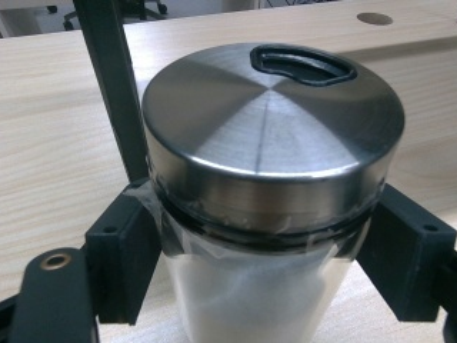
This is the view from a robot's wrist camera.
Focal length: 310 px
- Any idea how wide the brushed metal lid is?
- around 4.9 centimetres
